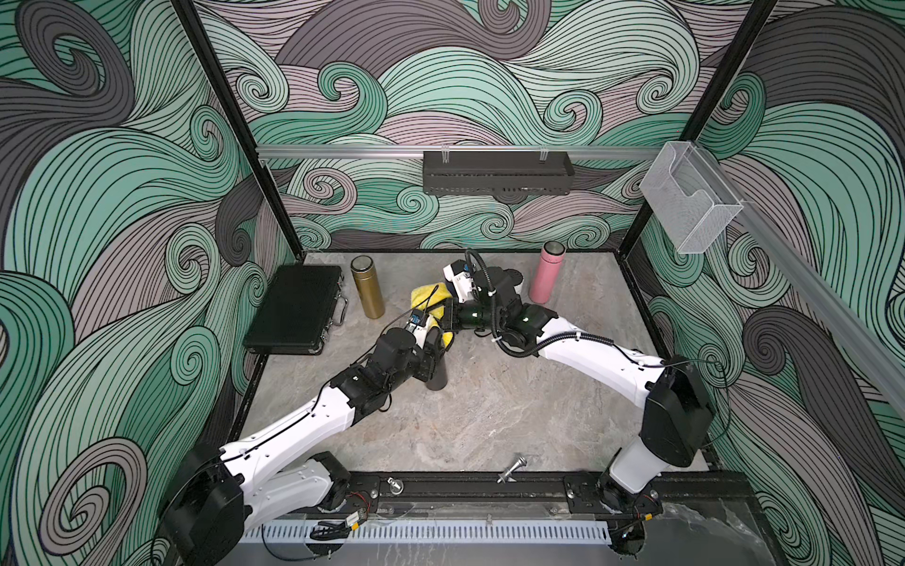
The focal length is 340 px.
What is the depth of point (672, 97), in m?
0.876
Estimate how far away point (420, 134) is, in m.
0.969
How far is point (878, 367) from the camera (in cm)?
51.6
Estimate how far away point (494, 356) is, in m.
0.978
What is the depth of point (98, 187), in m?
0.557
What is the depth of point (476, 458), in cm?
80.4
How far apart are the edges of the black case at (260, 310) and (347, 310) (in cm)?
24.6
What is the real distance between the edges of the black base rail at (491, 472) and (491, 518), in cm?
8.6
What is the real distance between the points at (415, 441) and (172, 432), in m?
0.512
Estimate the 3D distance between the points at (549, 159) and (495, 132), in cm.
17.0
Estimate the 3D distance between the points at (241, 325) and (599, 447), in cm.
98.1
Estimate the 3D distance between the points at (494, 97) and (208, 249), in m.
0.797
